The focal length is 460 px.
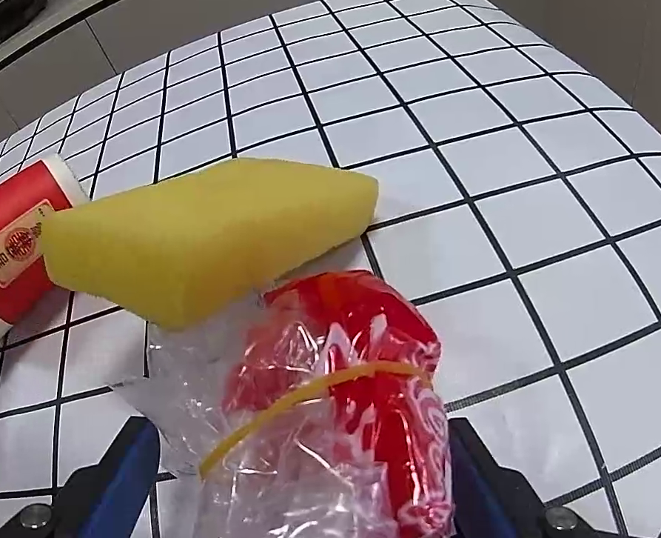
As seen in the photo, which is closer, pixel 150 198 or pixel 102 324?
pixel 150 198

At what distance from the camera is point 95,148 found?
0.897 feet

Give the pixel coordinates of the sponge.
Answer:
[210, 238]

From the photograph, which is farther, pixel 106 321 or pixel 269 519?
pixel 106 321

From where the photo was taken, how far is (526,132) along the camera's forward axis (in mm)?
198

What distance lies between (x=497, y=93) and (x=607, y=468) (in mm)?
190

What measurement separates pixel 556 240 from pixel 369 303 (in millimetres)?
96

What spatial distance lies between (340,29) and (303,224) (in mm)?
234

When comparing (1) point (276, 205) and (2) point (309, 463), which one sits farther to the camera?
(1) point (276, 205)

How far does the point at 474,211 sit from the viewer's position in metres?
0.174

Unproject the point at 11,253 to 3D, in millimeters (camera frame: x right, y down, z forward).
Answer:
(-127, -9, 150)

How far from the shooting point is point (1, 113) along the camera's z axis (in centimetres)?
124.1

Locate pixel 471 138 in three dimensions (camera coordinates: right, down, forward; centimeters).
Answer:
(6.7, -6.1, 20.1)

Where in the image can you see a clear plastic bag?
(329, 461)

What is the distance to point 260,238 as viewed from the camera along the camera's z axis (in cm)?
12.2

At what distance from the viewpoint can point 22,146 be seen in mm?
324

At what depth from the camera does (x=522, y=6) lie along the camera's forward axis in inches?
55.82

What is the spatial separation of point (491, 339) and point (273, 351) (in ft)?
0.249

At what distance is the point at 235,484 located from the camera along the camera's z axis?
8.4cm
